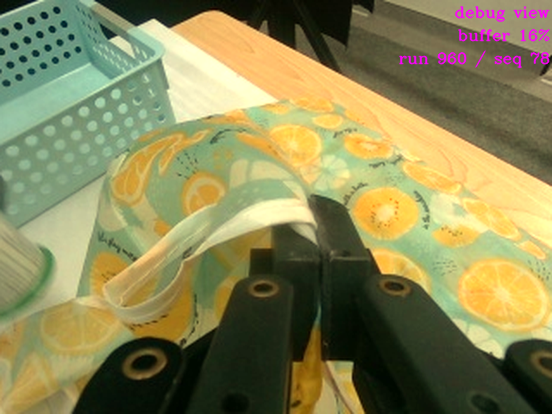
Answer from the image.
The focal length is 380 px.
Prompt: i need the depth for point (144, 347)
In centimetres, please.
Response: Close to 5.8 cm.

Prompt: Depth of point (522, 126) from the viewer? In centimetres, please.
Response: Close to 121.9 cm.

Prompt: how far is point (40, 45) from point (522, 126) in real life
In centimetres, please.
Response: They're about 133.5 cm apart.

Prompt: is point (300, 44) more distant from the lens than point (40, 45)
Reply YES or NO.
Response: YES

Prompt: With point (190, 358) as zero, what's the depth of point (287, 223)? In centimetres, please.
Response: About 3.2 cm.

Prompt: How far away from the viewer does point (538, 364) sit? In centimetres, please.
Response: Point (538, 364) sits about 5.5 cm away.

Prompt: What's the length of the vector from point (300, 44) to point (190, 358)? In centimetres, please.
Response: About 164.8 cm, straight-line.

